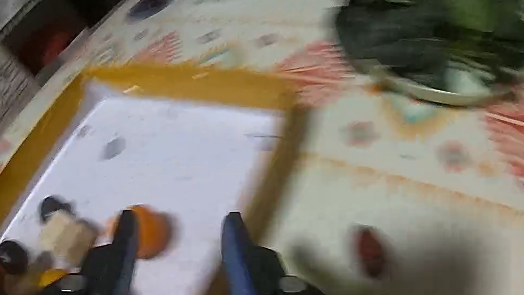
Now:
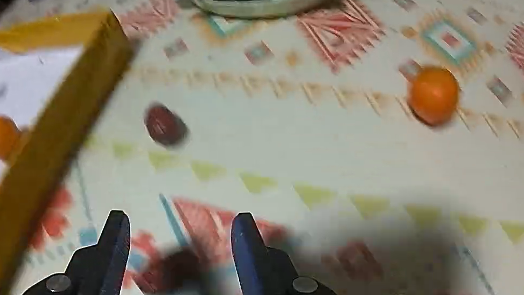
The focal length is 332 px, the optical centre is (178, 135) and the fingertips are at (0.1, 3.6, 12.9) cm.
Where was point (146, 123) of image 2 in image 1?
[356, 251]
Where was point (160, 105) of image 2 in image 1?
[369, 229]
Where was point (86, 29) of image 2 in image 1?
[249, 95]
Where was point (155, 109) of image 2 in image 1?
[365, 233]
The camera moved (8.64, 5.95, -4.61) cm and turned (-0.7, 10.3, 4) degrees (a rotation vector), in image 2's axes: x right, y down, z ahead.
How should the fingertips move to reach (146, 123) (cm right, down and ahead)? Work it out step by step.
Same point in image 1: (356, 251)
Lens distortion: too large to triangulate
Depth ~ 20.4 cm
Right of the camera = (x - centre x) * depth / focal length = (146 - 178) * 20.4 / 332 = -2.0 cm
Down from the camera = (y - centre y) * depth / focal length = (123 - 135) * 20.4 / 332 = -0.7 cm
From the fingertips = (right, down, depth) - fingertips = (-2.0, -0.7, 20.4) - (0.1, 3.6, 12.9) = (-2.1, -4.3, 7.5) cm
Between the fingers? no
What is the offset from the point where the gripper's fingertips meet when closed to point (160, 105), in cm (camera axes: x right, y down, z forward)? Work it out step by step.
Same point in image 1: (369, 229)
Lens distortion: too large to triangulate
Depth ~ 20.5 cm
Right of the camera = (x - centre x) * depth / focal length = (160 - 178) * 20.5 / 332 = -1.1 cm
Down from the camera = (y - centre y) * depth / focal length = (105 - 135) * 20.5 / 332 = -1.9 cm
From the fingertips = (right, down, depth) - fingertips = (-1.1, -1.9, 20.5) - (0.1, 3.6, 12.9) = (-1.2, -5.5, 7.6) cm
Between the fingers? no
